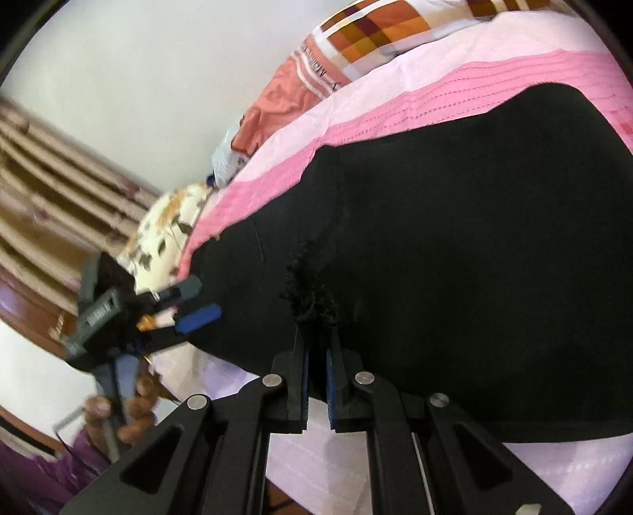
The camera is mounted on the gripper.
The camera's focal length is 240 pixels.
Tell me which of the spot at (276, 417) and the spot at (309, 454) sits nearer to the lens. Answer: The spot at (276, 417).
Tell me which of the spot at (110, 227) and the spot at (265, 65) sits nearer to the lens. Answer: The spot at (265, 65).
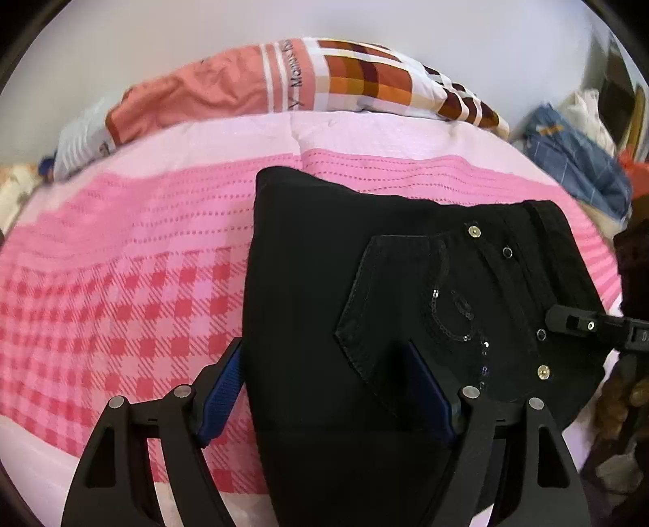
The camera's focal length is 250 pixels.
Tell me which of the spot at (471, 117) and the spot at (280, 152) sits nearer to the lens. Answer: The spot at (280, 152).
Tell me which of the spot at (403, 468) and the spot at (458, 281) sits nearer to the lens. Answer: The spot at (403, 468).
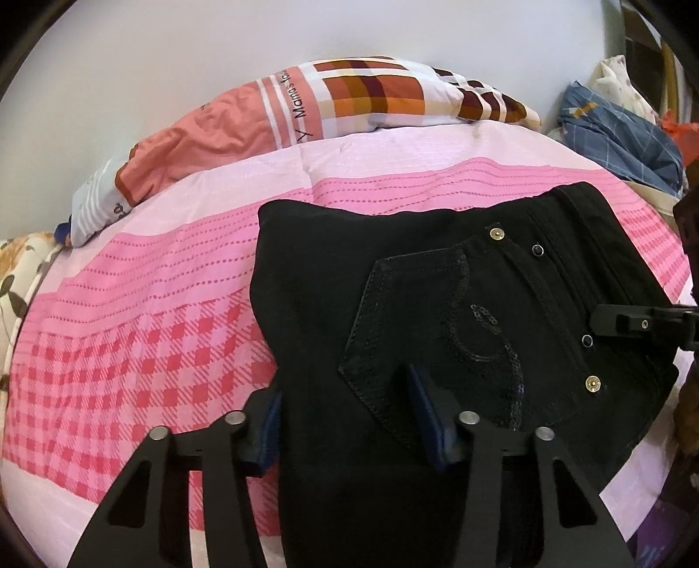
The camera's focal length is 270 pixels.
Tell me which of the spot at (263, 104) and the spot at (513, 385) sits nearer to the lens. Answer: The spot at (513, 385).
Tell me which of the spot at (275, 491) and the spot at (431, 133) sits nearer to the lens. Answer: The spot at (275, 491).
